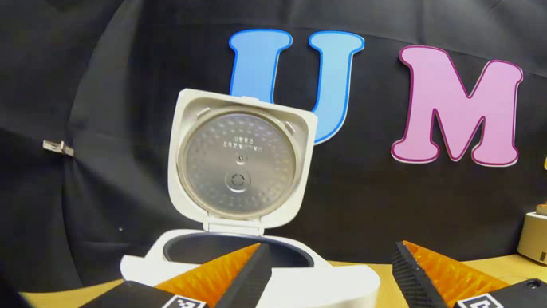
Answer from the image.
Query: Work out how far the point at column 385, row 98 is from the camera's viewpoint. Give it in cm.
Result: About 49.8 cm.
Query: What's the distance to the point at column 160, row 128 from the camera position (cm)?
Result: Roughly 65.9 cm.
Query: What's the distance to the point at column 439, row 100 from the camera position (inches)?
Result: It's roughly 17.9 in from the lens.
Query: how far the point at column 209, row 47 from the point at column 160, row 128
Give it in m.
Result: Straight line: 0.277 m.
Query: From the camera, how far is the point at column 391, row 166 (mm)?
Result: Maybe 519 mm.
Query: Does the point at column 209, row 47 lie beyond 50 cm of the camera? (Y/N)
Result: Y
